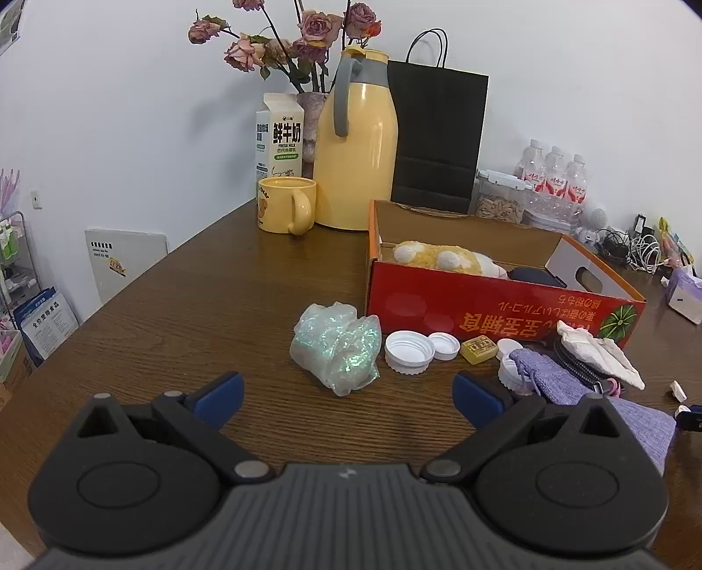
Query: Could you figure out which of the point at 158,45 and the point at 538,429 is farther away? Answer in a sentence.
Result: Of the point at 158,45 and the point at 538,429, the one with the larger depth is the point at 158,45.
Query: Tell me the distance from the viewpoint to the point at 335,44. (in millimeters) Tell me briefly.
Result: The point at 335,44 sits 583 millimeters from the camera.
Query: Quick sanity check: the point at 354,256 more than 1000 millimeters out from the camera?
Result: No
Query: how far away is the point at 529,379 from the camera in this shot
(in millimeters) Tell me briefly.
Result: The camera depth at the point at 529,379 is 194 millimeters.
